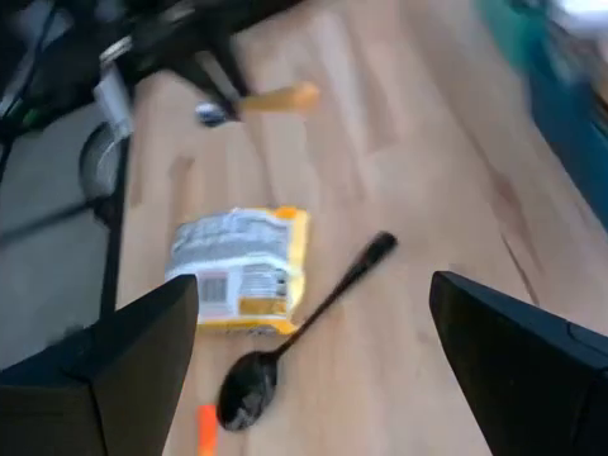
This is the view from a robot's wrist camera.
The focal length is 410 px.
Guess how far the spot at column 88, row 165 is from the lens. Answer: Around 118.1 centimetres
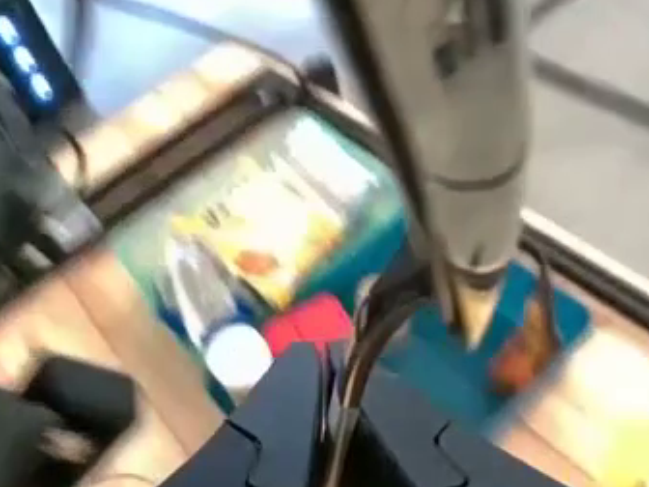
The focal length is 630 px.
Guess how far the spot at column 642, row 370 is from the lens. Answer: Around 51.4 centimetres
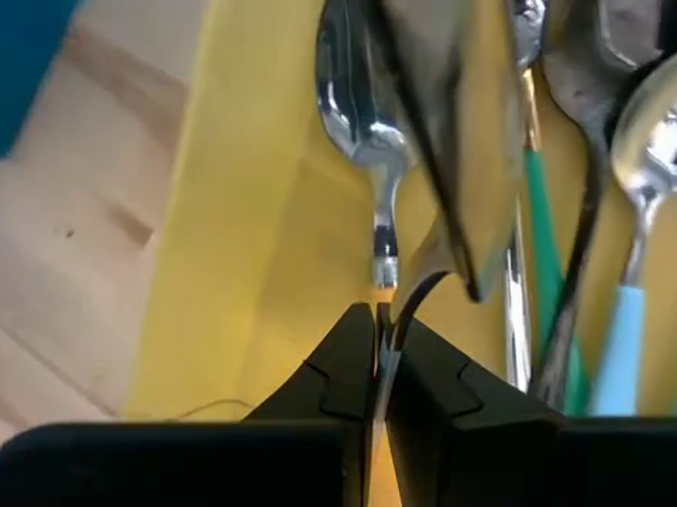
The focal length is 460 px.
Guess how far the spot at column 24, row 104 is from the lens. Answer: Around 17.7 centimetres
